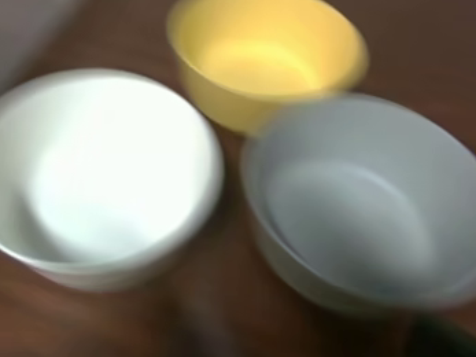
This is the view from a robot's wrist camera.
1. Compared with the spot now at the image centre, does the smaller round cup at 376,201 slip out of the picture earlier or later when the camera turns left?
Earlier.
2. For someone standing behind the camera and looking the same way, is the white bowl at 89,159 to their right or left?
Left.
